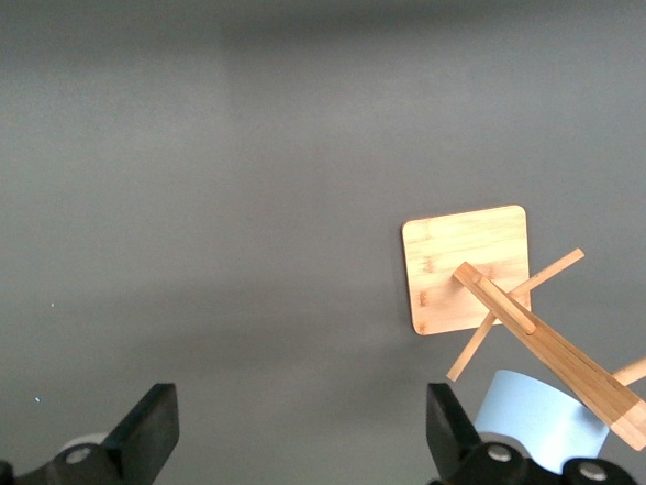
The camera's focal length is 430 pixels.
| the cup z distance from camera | 276 mm |
